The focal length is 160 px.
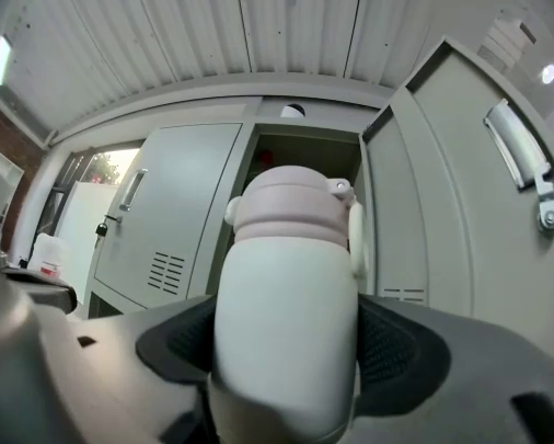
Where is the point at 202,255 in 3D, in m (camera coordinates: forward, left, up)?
(0.255, 0.122, -0.055)

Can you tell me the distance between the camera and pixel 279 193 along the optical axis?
0.233ft

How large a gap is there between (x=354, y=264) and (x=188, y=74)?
184.4 cm

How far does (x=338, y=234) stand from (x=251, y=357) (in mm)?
61

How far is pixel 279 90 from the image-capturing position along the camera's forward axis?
1004 mm

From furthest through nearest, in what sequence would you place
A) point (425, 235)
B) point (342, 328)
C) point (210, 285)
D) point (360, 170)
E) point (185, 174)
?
1. point (360, 170)
2. point (185, 174)
3. point (210, 285)
4. point (425, 235)
5. point (342, 328)

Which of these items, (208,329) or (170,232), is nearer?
(208,329)

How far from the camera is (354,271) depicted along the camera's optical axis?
6.6 centimetres

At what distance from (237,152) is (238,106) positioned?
1.06 meters

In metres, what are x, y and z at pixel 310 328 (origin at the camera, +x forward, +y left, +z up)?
(0.052, -0.011, -0.038)

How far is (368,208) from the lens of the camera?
26.1 cm

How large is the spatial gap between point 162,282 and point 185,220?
113 mm

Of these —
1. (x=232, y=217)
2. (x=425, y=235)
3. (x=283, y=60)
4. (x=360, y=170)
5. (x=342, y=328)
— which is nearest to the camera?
(x=342, y=328)

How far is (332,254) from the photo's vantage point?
6.3 centimetres

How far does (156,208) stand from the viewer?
29.0 centimetres

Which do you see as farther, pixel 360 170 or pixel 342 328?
pixel 360 170

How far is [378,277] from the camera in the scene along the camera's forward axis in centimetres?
22.1

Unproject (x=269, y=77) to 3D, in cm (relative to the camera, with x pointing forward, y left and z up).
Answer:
(99.0, 6.7, 108.0)

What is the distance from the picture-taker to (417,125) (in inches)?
6.60

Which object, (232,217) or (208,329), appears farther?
(232,217)

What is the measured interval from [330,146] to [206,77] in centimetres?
147.1

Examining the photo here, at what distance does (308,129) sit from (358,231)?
0.35 metres

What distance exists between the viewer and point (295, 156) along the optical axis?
41.9cm
